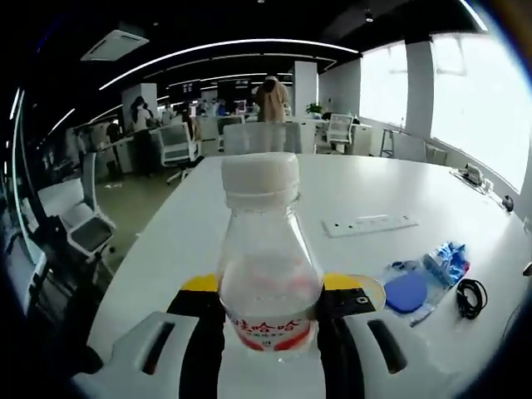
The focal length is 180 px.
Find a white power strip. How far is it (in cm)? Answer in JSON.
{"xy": [364, 224], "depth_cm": 37.3}
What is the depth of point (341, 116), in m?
2.736
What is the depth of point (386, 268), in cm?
24.8
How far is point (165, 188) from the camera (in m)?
2.308
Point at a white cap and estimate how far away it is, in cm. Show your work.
Pixel: (261, 182)
Edge pixels: (260, 154), (260, 209)
Size in the image = 209 - 154 = 55 px
Actual size ~ 2.2 cm
Distance from the camera = focal length * actual size / size in the image = 180 * 2.2 / 55 = 7.2 cm
